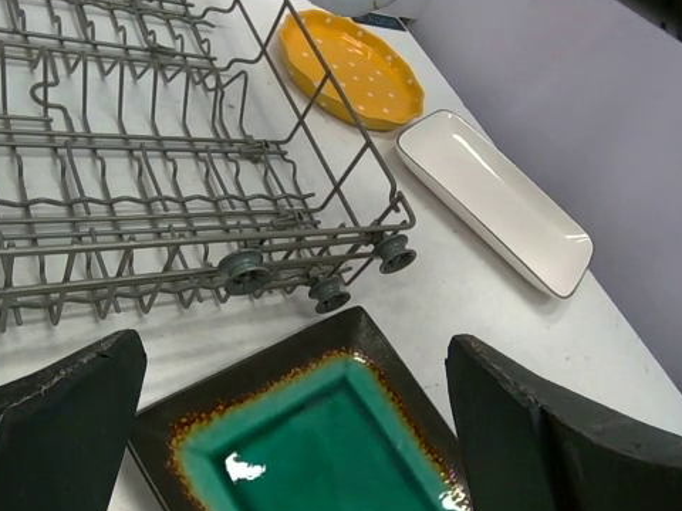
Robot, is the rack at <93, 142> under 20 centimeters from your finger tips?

No

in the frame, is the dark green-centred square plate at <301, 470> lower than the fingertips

Yes

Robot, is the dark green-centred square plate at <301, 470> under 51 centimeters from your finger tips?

Yes

